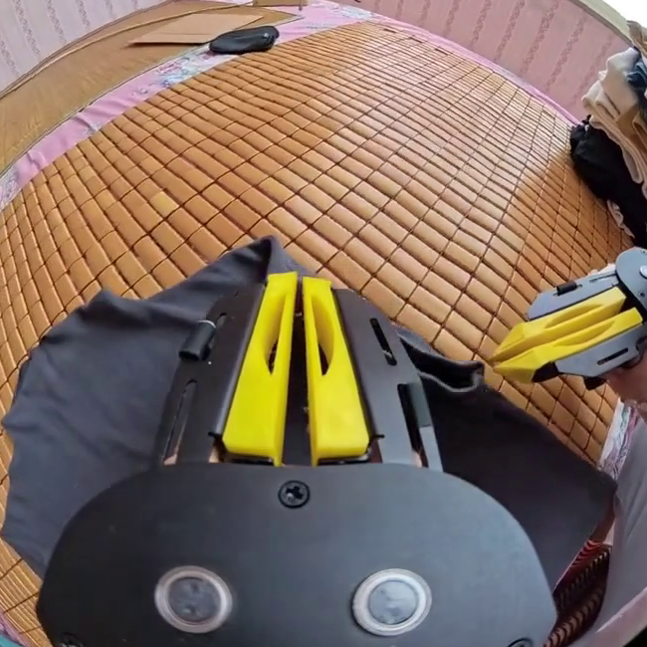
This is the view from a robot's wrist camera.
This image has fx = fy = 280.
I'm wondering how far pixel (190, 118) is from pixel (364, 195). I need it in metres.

0.271

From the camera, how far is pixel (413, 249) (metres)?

0.260

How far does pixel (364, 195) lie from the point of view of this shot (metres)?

0.273

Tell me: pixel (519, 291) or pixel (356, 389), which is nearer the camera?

pixel (356, 389)

